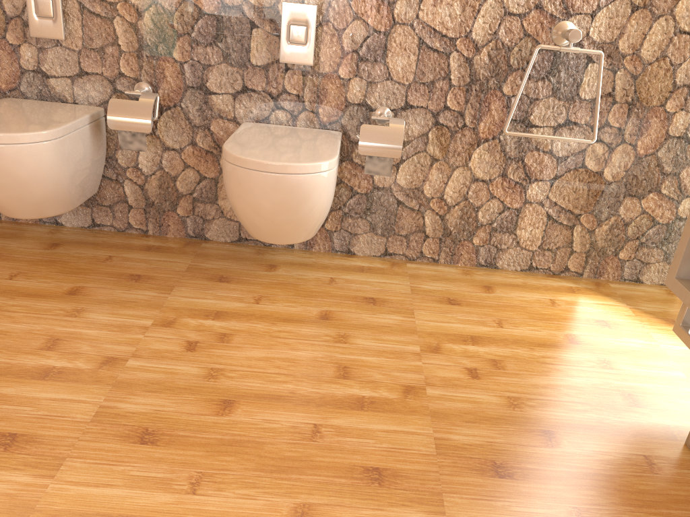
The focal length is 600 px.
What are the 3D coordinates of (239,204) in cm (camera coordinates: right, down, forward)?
(-33, -17, 190)

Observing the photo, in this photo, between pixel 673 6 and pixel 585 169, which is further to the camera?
pixel 585 169

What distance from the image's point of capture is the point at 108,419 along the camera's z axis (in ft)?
4.72

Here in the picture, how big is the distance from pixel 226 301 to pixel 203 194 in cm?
54

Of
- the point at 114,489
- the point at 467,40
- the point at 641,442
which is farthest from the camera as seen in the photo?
the point at 467,40

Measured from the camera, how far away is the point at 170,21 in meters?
2.08

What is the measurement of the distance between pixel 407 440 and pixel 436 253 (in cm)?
107

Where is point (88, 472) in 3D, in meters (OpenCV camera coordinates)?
(-0.55, 0.46, 1.28)

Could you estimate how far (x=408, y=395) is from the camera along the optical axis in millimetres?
1637

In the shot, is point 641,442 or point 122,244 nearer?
point 641,442

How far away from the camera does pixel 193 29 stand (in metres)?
2.09

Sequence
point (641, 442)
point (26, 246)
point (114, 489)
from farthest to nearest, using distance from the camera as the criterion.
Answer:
point (26, 246)
point (641, 442)
point (114, 489)

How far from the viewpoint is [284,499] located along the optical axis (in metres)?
1.27

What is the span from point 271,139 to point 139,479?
3.79 feet

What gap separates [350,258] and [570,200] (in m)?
0.88

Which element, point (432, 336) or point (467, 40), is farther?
point (467, 40)

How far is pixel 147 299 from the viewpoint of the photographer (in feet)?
6.48

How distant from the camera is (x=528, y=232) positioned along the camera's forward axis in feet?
7.77

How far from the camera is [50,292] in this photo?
1957 mm

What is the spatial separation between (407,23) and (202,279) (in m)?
1.15

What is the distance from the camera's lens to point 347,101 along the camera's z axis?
2178 mm

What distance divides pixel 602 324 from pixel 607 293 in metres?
0.29

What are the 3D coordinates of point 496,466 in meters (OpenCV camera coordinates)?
(0.36, 0.50, 1.42)
